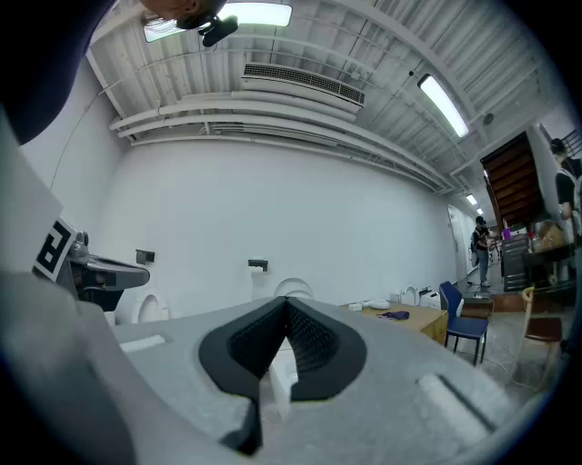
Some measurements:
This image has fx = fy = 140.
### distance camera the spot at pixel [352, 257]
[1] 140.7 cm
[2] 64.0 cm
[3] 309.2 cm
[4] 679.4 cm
1

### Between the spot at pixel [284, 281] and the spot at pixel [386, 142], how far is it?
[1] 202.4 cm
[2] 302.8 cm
1

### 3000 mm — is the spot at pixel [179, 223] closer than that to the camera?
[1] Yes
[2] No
1

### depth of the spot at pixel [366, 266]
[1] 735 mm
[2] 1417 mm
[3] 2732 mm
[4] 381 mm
2

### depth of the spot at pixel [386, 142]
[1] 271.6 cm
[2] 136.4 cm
2

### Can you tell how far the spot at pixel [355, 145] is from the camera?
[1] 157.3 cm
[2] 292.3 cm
1

